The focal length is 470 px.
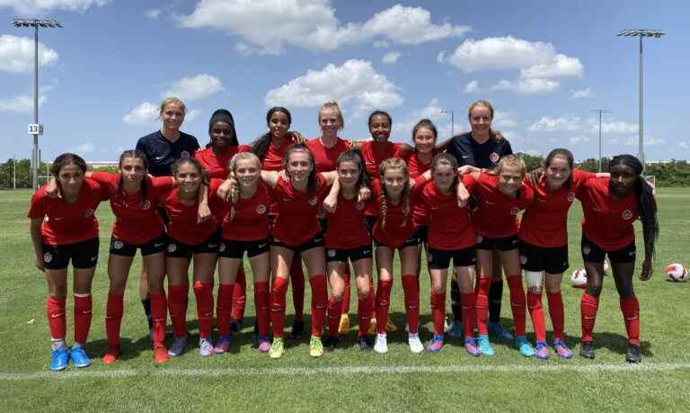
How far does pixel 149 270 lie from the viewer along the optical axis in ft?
12.8

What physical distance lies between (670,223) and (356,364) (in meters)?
13.6

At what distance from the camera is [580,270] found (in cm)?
625

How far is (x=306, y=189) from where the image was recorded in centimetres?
387

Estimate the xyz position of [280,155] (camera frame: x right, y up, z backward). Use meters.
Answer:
(-0.62, 0.50, -4.53)

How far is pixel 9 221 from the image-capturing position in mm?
15055

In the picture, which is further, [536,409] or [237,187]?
[237,187]

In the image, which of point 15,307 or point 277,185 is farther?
point 15,307

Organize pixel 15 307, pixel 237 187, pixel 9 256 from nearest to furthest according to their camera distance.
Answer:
pixel 237 187
pixel 15 307
pixel 9 256

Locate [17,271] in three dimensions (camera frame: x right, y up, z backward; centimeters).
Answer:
(-513, -101, -731)

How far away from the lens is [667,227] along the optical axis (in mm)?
12602

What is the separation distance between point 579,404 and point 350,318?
7.94 ft

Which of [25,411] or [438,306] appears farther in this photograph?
[438,306]

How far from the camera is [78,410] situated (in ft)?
9.66

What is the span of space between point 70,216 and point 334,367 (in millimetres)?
2357

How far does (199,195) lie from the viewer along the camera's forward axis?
3.78 m

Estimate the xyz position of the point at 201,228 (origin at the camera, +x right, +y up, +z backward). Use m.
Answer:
(-1.20, -0.18, -3.90)

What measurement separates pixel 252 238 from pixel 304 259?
0.49m

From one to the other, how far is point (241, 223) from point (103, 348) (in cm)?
166

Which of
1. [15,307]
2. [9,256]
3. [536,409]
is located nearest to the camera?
[536,409]

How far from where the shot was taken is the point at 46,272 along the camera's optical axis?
3.76 m

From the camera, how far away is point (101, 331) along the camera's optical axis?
4.54m

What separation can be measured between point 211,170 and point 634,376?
3.78 metres
